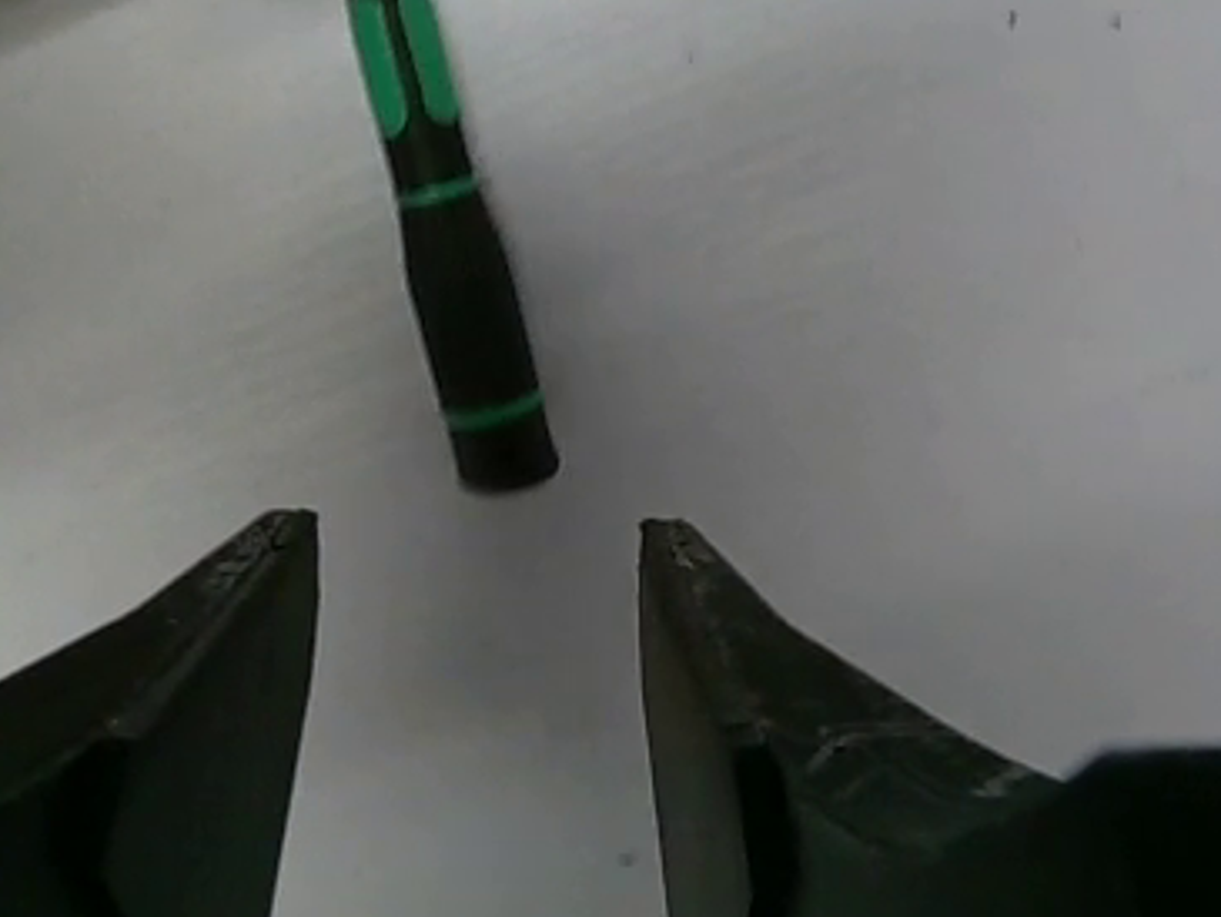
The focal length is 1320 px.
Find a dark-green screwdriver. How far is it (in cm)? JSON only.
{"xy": [459, 276], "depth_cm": 20.2}
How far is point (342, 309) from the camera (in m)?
0.21
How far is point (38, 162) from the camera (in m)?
0.20
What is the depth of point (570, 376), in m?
0.22
